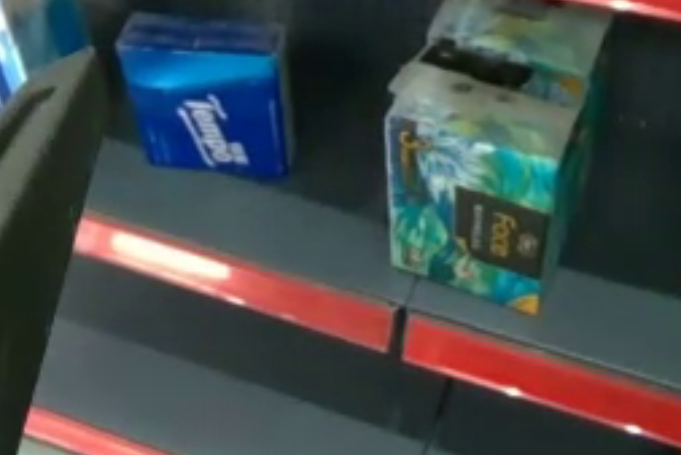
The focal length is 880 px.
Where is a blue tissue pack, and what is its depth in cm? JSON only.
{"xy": [205, 65], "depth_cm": 77.3}
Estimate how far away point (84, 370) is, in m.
1.144
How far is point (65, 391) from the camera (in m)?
1.123
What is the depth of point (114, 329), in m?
1.183
